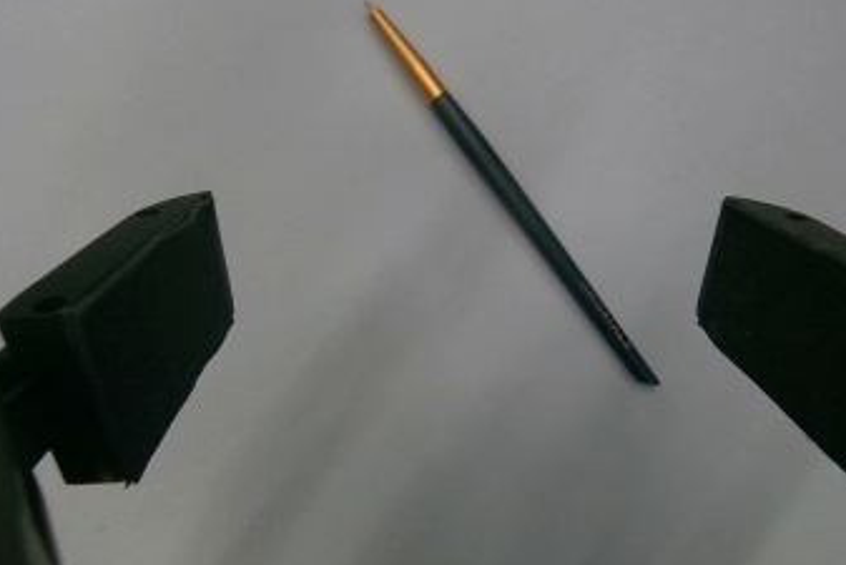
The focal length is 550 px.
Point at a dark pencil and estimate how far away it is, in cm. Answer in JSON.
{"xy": [530, 209], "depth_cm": 16.7}
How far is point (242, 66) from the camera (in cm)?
17.2
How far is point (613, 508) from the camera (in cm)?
15.9
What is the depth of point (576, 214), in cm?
16.8
